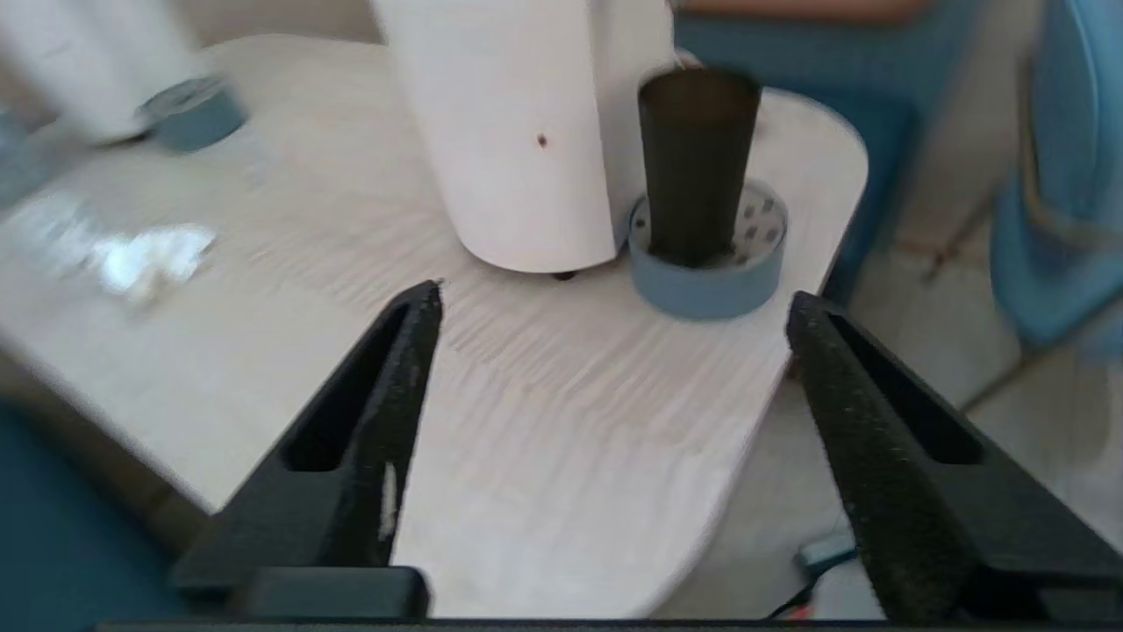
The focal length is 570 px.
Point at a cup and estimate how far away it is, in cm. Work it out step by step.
Location: (699, 102)
Edge pixels: (667, 261), (705, 67)
Apparent span = √((705 - 667)² + (261 - 67)²) = 198 px
True span ≈ 14.0 cm
Distance from the camera = focal length · true span / apparent span = 570 · 14.0 / 198 = 40.3 cm
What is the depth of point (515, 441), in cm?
41.5
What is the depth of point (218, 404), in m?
0.49
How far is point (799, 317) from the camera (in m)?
0.14
